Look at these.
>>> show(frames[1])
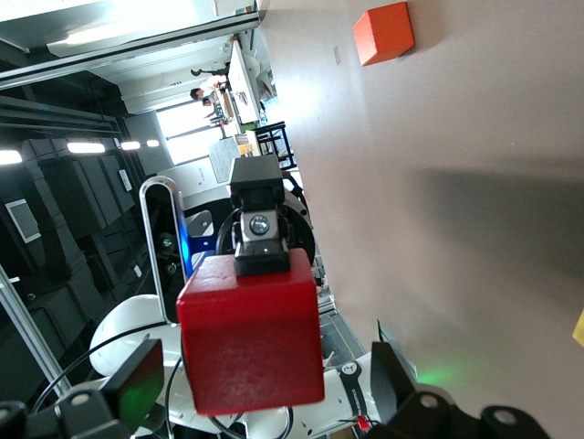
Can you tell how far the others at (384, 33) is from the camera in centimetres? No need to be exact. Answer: 39
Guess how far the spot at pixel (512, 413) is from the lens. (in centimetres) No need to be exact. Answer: 10
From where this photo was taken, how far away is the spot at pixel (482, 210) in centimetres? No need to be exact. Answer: 38
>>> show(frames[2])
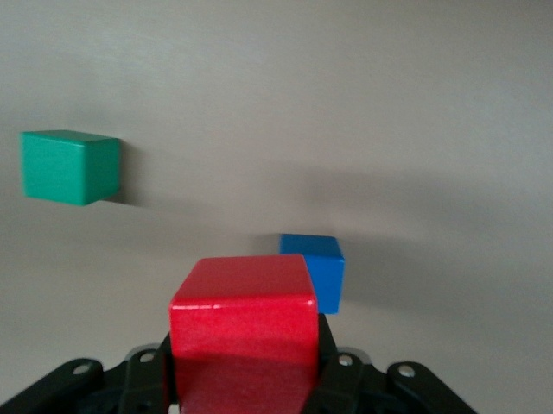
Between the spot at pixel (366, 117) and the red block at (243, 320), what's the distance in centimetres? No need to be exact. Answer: 21
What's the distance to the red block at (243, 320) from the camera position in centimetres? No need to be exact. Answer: 12
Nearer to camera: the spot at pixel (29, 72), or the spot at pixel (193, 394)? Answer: spot at pixel (193, 394)
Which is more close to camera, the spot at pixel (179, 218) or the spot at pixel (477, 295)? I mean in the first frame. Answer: spot at pixel (179, 218)
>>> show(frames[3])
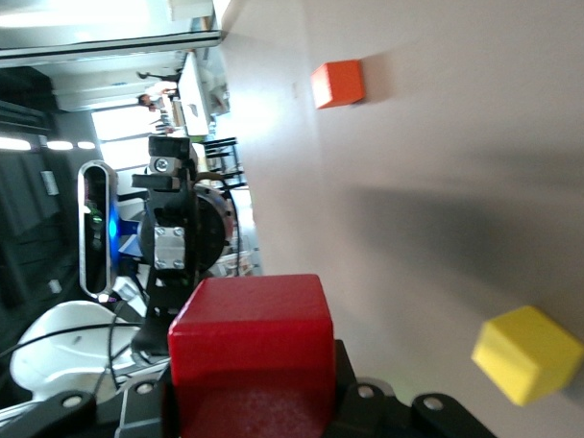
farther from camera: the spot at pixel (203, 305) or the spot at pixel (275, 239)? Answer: spot at pixel (275, 239)
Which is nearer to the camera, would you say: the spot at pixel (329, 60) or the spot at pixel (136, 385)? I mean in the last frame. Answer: spot at pixel (136, 385)
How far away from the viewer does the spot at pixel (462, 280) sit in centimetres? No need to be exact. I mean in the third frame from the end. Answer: 45
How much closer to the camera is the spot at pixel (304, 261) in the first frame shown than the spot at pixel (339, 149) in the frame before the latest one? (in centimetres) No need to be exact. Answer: 8
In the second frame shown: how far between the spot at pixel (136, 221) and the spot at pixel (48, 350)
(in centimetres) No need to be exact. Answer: 18
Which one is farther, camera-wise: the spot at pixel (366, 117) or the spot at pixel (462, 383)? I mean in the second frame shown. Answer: spot at pixel (462, 383)
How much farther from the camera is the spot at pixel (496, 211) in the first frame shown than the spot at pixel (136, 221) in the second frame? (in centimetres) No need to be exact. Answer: 5
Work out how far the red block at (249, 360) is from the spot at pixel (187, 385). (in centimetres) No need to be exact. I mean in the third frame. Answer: 2
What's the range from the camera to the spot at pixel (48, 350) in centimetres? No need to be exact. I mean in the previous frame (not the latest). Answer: 34
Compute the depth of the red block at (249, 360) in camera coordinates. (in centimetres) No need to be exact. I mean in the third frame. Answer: 12
